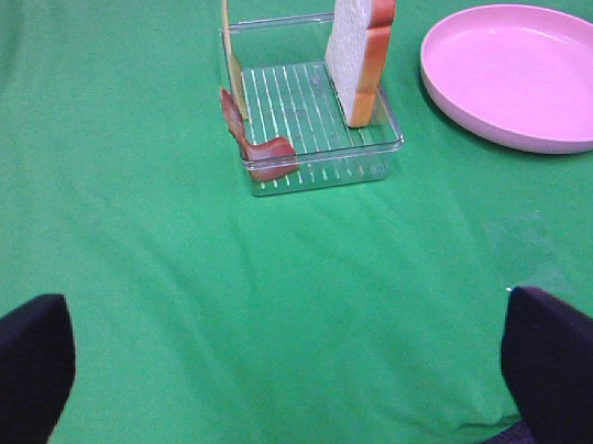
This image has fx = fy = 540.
Prompt: What's the 3D distance the spot at (120,108) to the spot at (359,199) (centimetres)?
Response: approx. 25.5 centimetres

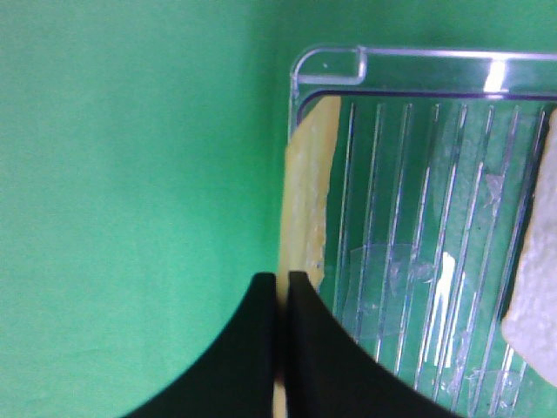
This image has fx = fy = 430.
Prompt: What's the 3D distance the spot at (124,214) to the spot at (367,16) (centimetres)?
Response: approx. 13.0 centimetres

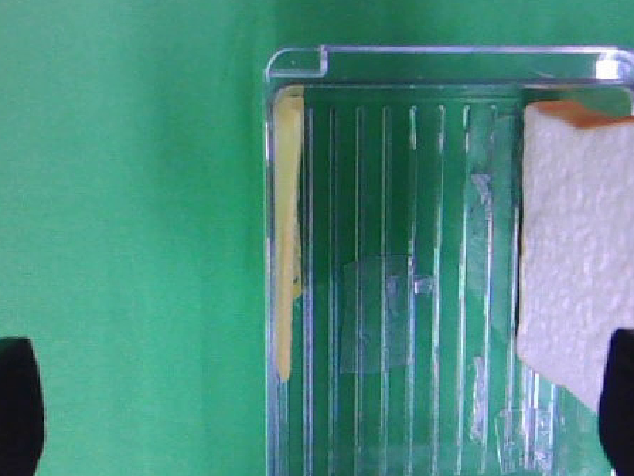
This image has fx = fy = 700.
Prompt: What's the 3D distance the spot at (44,80) to the spot at (496,91) (centimetres)?
Response: approx. 18.1 centimetres

